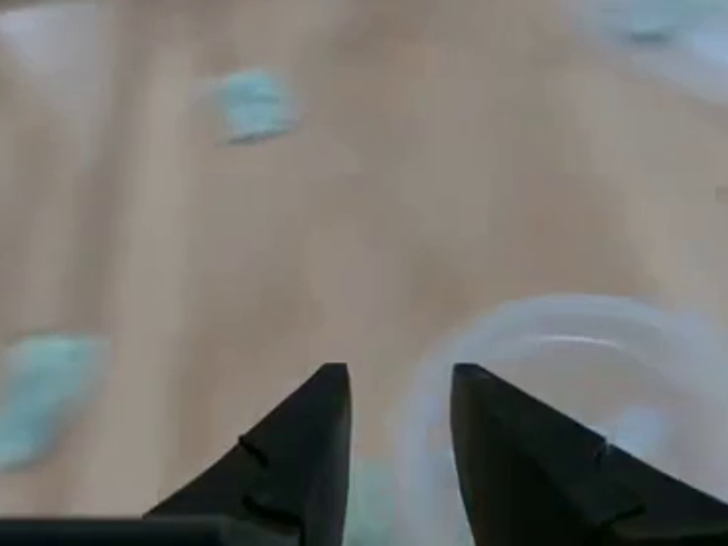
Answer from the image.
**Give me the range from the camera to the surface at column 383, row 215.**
approx. 30.4 centimetres

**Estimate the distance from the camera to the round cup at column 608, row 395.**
approx. 24.1 centimetres

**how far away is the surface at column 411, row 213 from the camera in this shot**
approx. 30.3 centimetres

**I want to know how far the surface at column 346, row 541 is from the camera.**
approx. 21.9 centimetres

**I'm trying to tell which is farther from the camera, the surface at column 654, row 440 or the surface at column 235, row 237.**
the surface at column 235, row 237

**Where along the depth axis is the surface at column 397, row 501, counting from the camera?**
approx. 22.6 centimetres

